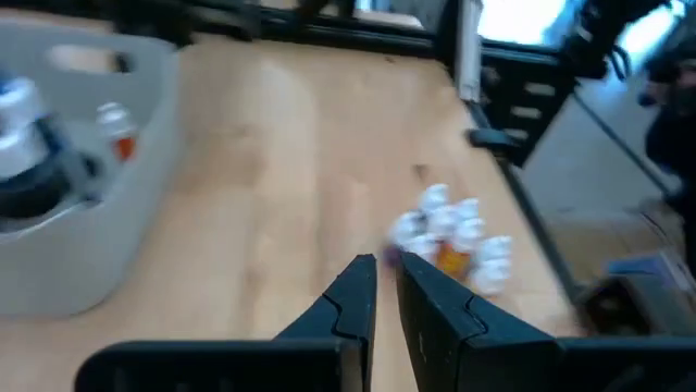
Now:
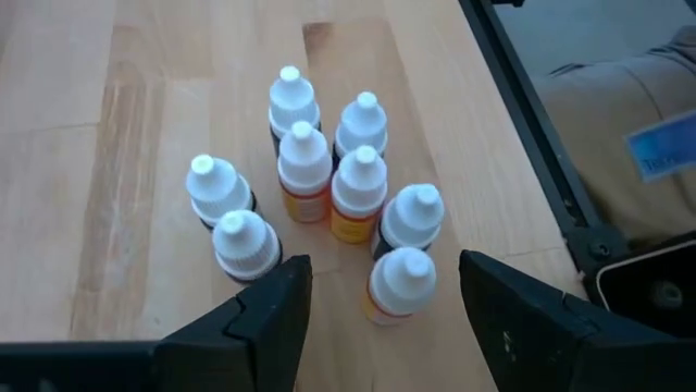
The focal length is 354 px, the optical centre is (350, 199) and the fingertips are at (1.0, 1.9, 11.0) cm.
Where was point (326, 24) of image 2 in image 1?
[426, 165]
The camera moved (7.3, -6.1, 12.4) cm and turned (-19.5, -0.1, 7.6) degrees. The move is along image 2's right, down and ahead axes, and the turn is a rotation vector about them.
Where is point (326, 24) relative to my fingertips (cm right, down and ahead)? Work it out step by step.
Same point in image 1: (426, 165)
Lens distortion: small
Without the rotation = (426, 165) rotated by (19.5, 0.1, -7.6) degrees = (420, 23)
Shift in x = 420 - 326 = 94 px
Pixels from centre = 420 - 350 = 70 px
Depth = (focal length · move right - pixels from centre · move ahead) / shift = (354 · 7.3 - 70 · 12.4) / 94 = (2584.2 - 868) / 94 = 1716.2 / 94 = 18.3 cm
Right of the camera = (x - centre x) · depth / focal length = (326 - 350) · 18.3 / 354 = -1.2 cm
Down from the camera = (y - centre y) · depth / focal length = (24 - 199) · 18.3 / 354 = -9.0 cm
Offset = (right, down, depth) - fingertips = (-1.2, -9.0, 18.3) - (1.0, 1.9, 11.0) = (-2.2, -10.9, 7.3) cm
If I closed now, would that point be between the fingertips? no
